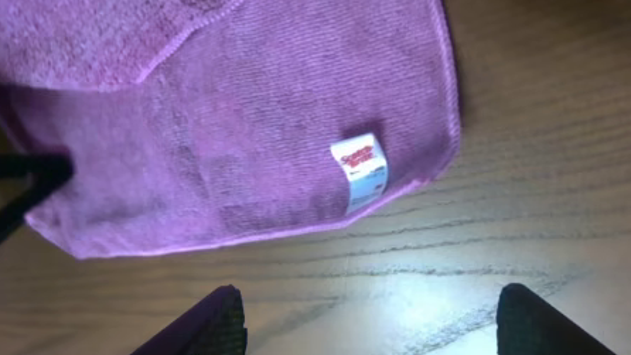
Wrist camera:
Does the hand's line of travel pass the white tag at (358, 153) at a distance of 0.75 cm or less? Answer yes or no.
No
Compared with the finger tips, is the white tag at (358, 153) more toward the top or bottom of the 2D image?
Top
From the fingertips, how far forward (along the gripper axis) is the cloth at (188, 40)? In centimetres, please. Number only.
16.6
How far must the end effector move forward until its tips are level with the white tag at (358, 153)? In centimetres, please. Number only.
12.2
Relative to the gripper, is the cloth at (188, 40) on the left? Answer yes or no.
Yes
